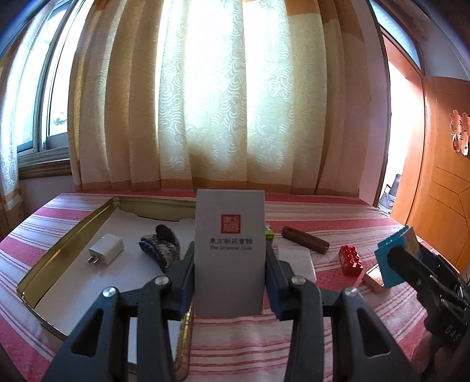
Q1. In the robot's view, is the white box at 230,252 wider than 2 cm?
A1. Yes.

Q2. To reach the white box at 230,252, does the charger need to go left or right, judging by the image?
A2. right

Q3. Judging by depth from the camera, is the charger closer or farther than the white box at 230,252?
A3. farther

